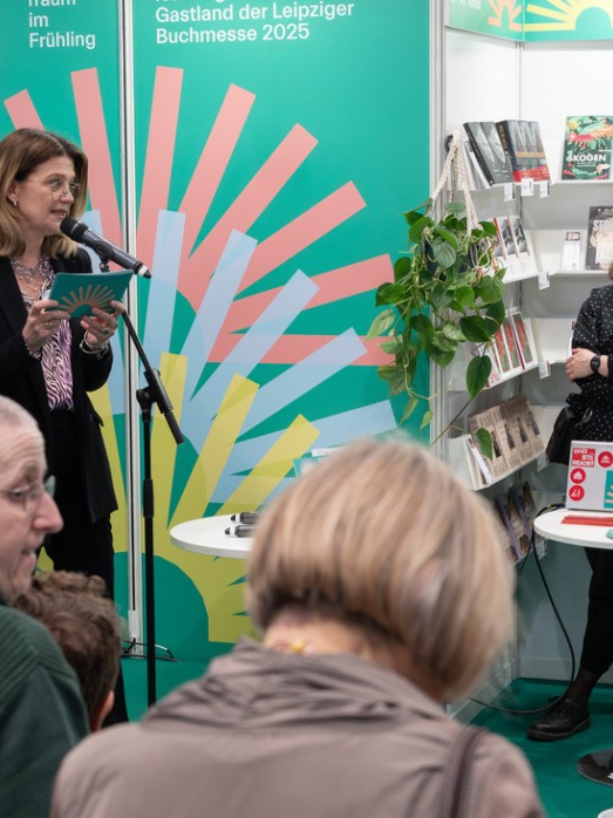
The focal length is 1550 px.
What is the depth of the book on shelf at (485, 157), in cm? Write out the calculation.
Edges: (477, 121), (499, 184)
True size ≈ 22.3 cm
Size in pixels = √((499 - 477)² + (184 - 121)²) = 67 px
Distance = focal length · true size / size in pixels = 1550 · 22.3 / 67 = 515.9 cm
